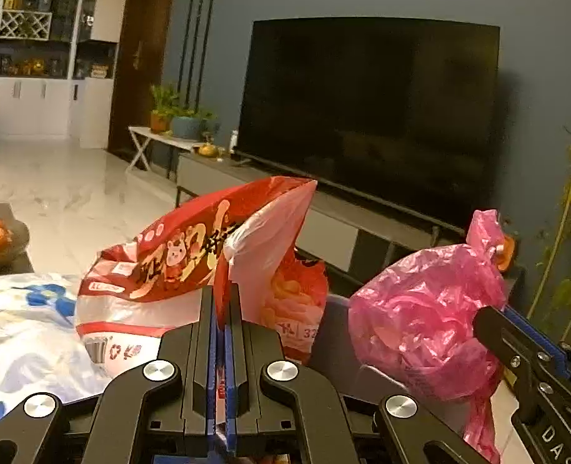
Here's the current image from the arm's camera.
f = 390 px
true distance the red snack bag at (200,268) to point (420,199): 1.525 metres
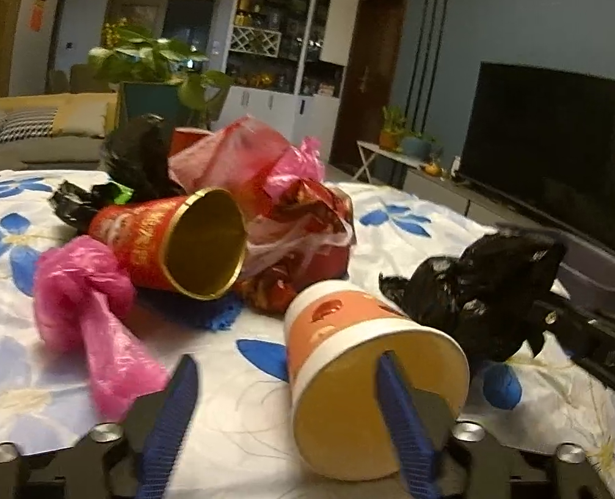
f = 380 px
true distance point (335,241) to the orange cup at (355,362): 0.149 metres
